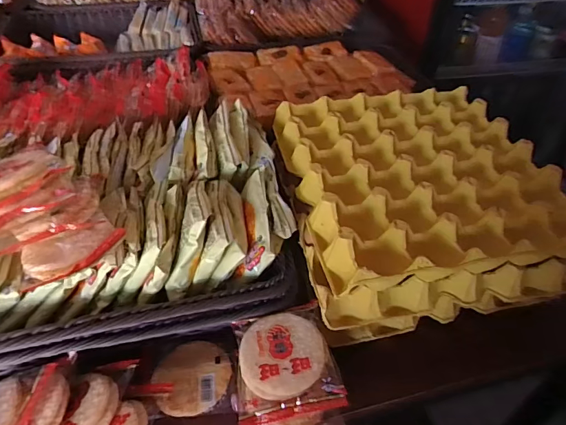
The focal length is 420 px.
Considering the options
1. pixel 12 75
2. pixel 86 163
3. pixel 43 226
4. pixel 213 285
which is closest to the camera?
pixel 43 226

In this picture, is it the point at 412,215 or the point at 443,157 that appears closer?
the point at 412,215

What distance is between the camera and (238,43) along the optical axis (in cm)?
89.3

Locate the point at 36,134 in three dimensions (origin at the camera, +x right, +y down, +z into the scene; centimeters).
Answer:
(-34.2, -10.8, 60.9)

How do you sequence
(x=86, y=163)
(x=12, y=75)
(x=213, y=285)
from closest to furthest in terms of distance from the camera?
(x=213, y=285)
(x=86, y=163)
(x=12, y=75)

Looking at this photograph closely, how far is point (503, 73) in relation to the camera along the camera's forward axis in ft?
4.728

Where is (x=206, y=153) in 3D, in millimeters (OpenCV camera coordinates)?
(-83, -64, 472)

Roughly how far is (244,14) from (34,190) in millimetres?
791

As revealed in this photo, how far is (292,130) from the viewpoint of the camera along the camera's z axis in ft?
1.683

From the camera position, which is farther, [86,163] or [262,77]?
[262,77]

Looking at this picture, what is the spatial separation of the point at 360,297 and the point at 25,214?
0.294 metres

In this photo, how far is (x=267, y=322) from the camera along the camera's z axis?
1.287ft

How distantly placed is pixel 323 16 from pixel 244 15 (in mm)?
196

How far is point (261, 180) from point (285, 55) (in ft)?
1.428

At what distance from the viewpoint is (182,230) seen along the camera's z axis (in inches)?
15.73

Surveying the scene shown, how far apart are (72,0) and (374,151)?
94.4 cm

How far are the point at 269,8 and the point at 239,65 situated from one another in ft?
1.155

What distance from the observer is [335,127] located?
0.527 metres

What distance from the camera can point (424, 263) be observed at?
34.8 centimetres

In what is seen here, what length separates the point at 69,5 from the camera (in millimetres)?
1024

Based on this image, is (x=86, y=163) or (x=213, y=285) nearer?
(x=213, y=285)

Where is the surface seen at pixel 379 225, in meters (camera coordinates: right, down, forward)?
(0.095, 0.013, 0.408)

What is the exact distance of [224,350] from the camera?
1.404 ft
